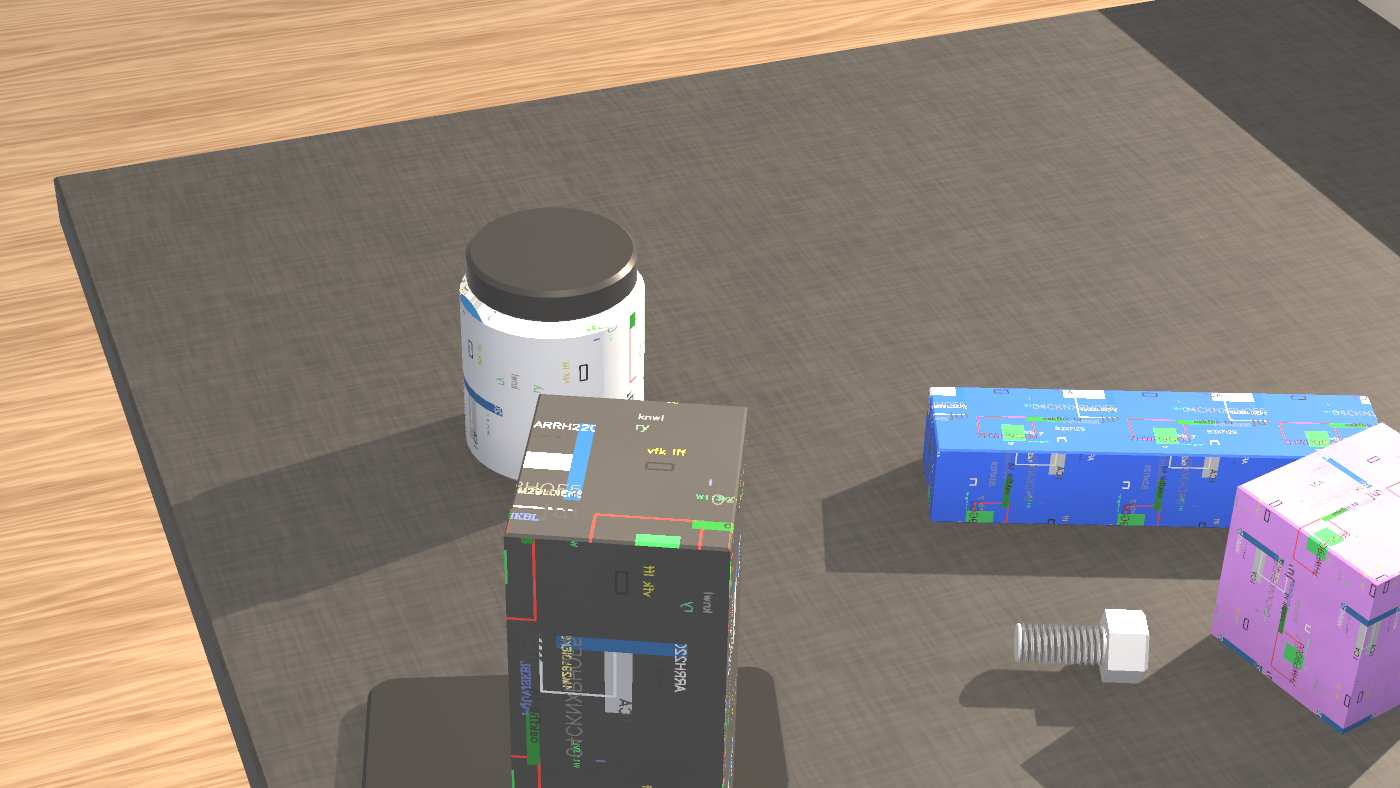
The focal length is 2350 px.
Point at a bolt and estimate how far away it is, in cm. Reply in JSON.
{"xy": [1091, 645], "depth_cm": 90.9}
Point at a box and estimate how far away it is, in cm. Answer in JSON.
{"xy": [1320, 578], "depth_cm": 87.5}
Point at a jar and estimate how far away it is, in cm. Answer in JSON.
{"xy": [546, 323], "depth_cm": 96.4}
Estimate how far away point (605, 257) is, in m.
0.98
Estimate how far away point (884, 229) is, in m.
1.20
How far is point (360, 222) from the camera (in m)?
1.20
